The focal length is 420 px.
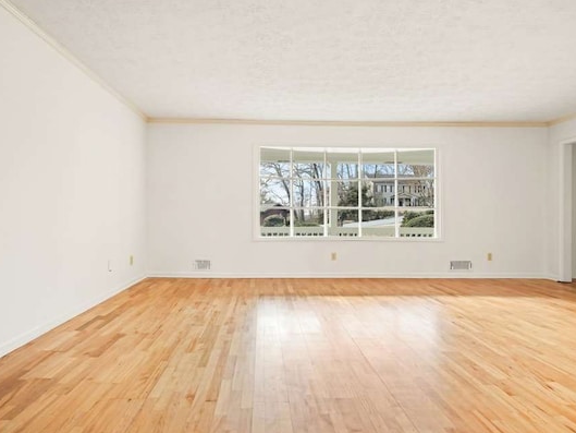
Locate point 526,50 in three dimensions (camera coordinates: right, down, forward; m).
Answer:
(2.15, -1.50, 3.88)

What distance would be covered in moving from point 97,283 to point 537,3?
4730 millimetres

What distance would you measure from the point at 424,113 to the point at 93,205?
468cm

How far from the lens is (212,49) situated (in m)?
3.71

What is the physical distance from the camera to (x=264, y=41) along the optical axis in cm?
357

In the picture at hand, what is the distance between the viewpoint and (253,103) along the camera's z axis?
18.0ft

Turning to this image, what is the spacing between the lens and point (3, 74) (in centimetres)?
282

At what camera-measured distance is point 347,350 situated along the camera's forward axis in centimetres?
308

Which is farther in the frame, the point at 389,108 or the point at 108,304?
the point at 389,108

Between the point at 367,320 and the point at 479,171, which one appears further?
the point at 479,171

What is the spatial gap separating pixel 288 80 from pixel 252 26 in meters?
1.33

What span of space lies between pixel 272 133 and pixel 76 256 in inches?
144

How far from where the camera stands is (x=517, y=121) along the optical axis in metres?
6.78

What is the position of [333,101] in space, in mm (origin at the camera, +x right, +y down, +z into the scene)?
(591, -1496, 5472)

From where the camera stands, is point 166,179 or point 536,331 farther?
point 166,179

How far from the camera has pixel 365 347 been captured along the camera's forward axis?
10.4 feet

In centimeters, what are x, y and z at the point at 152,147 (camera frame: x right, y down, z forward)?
(-214, -109, 646)

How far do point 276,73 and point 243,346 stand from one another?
9.12 feet

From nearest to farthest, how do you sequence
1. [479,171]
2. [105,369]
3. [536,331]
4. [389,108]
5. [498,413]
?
[498,413]
[105,369]
[536,331]
[389,108]
[479,171]

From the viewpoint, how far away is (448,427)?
6.47 feet

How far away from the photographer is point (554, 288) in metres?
6.00

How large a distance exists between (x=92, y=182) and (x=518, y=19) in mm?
4180

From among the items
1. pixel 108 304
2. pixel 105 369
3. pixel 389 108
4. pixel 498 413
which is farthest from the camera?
pixel 389 108
